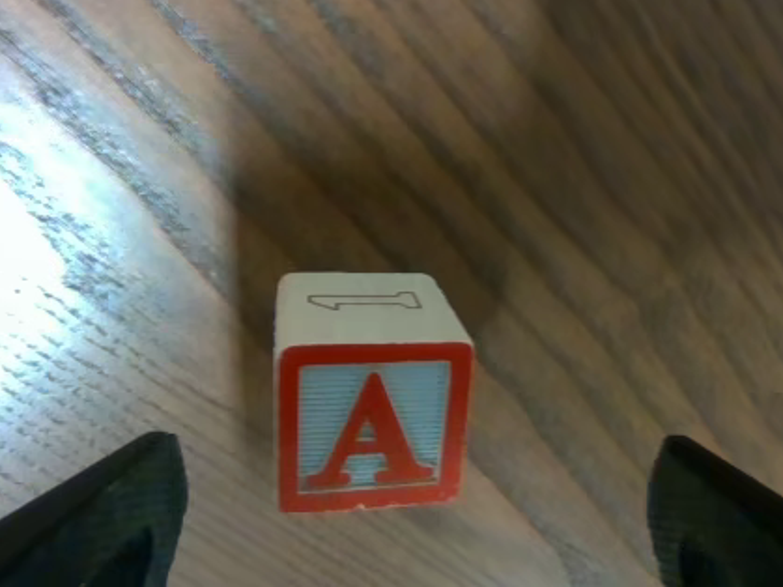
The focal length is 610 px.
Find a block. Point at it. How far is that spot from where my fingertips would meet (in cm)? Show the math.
Where the fingertips would meet: pixel (405, 466), depth ≈ 9.5 cm
Block: pixel (372, 341), depth ≈ 8.8 cm
Forward = object depth − fingertip depth = 8.8 − 9.5 = -0.7 cm
Right of the fingertips ≈ -0.5 cm
Down from the fingertips ≈ -2.1 cm
Straight-line distance = √(forward² + right² + down²) = √((-0.7)² + (-0.5)² + (-2.1)²) = 2.3 cm
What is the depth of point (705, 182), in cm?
12.5
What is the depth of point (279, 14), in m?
0.100
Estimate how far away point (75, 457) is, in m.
0.117
